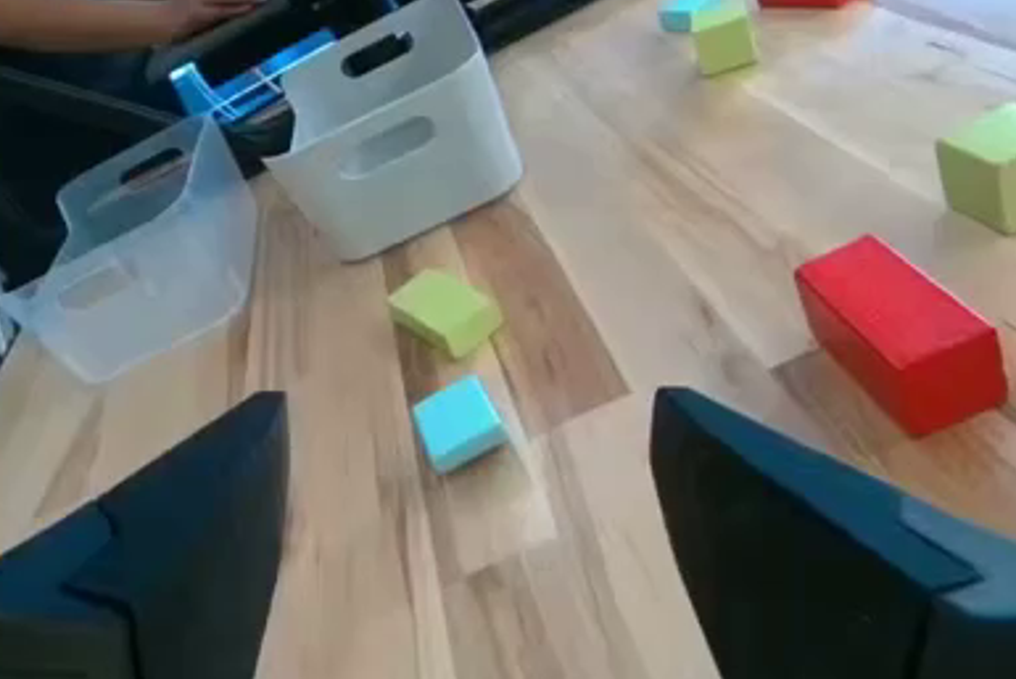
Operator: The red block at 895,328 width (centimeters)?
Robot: Approximately 3.8 cm.
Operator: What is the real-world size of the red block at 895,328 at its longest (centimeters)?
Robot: Approximately 6.5 cm.
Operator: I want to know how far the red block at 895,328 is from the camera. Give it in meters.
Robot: Approximately 0.254 m.
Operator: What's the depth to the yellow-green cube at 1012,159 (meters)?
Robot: Approximately 0.288 m.
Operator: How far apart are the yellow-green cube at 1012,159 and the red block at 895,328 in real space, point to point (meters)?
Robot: Approximately 0.088 m.
